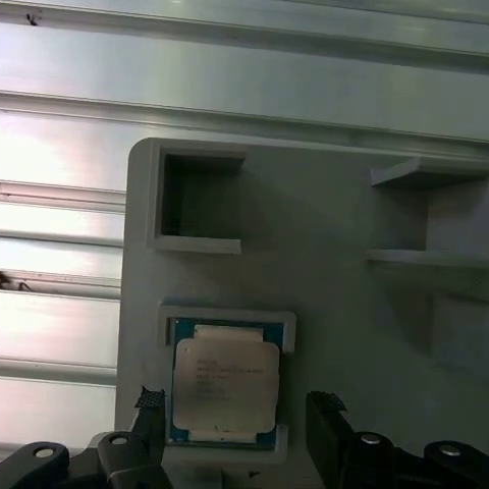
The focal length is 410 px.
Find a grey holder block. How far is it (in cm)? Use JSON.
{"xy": [460, 193], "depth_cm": 15.7}
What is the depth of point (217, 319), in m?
0.167
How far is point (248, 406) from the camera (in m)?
0.166
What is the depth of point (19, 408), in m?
0.184
